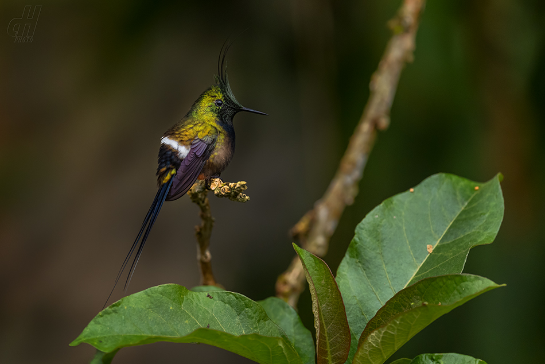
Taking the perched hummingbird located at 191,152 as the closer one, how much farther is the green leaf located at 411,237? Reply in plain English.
From the camera, the green leaf located at 411,237 is more distant than the perched hummingbird located at 191,152 by 4.5 centimetres.
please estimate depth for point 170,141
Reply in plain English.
From the lens, point 170,141 is about 19.8 centimetres away.
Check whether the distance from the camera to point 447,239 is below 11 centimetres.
No
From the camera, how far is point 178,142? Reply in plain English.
Looking through the camera, point 178,142 is about 19.6 centimetres away.
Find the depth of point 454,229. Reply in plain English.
Point 454,229 sits 23.5 centimetres from the camera.
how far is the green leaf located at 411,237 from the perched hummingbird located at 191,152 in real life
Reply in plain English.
The segment joining the perched hummingbird located at 191,152 and the green leaf located at 411,237 has a length of 10.5 centimetres.
